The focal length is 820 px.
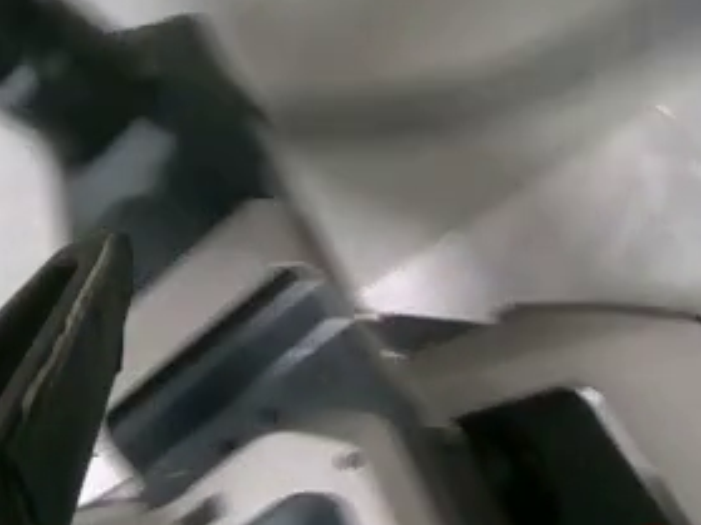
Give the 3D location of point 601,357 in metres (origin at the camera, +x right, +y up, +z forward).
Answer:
(0.189, -0.072, 0.608)

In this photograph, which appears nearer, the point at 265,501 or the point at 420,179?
the point at 265,501

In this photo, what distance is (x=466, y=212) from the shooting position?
992mm

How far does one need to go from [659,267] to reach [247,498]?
24.11 inches

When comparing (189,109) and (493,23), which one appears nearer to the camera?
(189,109)

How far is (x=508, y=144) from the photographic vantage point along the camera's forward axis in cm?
94.7

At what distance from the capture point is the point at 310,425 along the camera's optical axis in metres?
0.38

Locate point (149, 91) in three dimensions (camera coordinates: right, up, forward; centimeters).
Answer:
(-11.7, 10.1, 49.1)

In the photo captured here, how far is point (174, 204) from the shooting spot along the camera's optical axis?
45.9cm

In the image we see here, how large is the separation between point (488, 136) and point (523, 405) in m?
0.39

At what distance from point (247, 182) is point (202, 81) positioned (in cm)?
8.6

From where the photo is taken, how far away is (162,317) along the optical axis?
42.8 centimetres

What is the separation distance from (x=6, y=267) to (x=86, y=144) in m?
0.39

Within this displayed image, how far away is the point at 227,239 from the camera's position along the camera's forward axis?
1.418ft

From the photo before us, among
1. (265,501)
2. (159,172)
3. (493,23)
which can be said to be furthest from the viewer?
(493,23)

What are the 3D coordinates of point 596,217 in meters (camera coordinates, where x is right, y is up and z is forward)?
(0.278, 0.051, 0.914)

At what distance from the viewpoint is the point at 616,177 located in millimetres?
926

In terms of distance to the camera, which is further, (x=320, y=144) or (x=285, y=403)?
(x=320, y=144)

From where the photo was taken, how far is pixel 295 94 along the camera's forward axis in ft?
2.62

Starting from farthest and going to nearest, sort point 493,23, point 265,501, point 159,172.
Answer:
1. point 493,23
2. point 159,172
3. point 265,501

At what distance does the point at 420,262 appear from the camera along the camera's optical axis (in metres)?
1.00

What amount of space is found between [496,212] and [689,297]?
0.26 metres

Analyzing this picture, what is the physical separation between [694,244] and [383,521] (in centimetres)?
62.6
